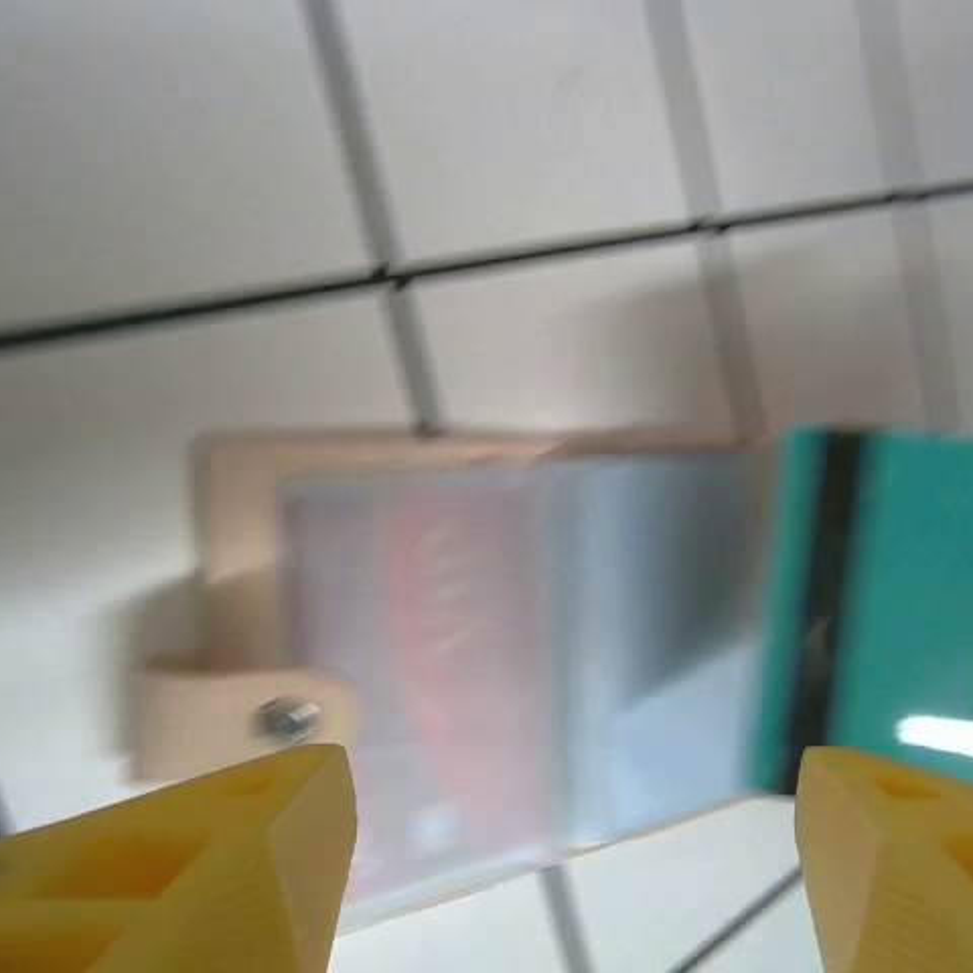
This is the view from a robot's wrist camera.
### Give the along-axis distance from the fingertip plane to the teal-green card seen at x=903, y=528. No need to be exact.
Looks like 3 in.

### Relative to the gripper, how far over to the left or right is the teal-green card seen at x=903, y=528? No need to be exact.
Approximately 3 in to the right.

